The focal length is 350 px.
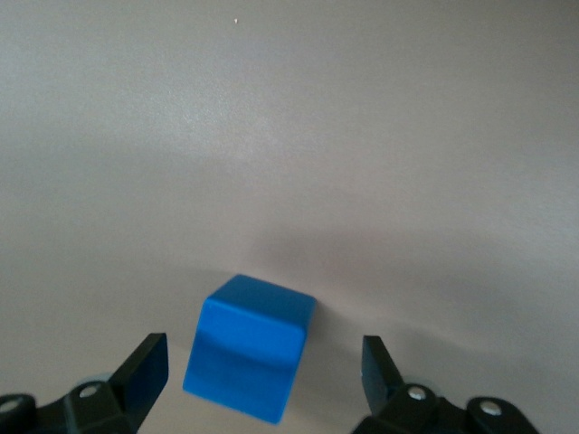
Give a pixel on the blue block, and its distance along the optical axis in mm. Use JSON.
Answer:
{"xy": [248, 360], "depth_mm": 154}

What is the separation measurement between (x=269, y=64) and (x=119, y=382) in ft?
0.543

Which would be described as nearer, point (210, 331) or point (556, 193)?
point (210, 331)

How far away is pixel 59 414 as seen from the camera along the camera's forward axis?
10.0cm

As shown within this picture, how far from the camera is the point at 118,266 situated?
0.704 feet

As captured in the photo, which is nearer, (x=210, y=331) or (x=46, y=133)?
(x=210, y=331)

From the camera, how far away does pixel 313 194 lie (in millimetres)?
194

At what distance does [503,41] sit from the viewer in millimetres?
175

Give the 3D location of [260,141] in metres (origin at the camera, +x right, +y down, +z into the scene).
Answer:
(-0.018, -0.043, 0.196)

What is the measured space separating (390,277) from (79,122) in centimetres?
20.6

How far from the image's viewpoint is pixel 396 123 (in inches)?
7.30

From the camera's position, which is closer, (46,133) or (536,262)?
(536,262)

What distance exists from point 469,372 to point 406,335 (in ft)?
0.128

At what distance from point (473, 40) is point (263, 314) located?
17.1 cm

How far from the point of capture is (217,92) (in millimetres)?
198

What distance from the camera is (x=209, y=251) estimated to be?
20.6 centimetres

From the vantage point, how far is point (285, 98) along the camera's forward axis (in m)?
0.193

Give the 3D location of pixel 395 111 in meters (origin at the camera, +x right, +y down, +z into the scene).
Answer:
(0.055, -0.057, 0.185)
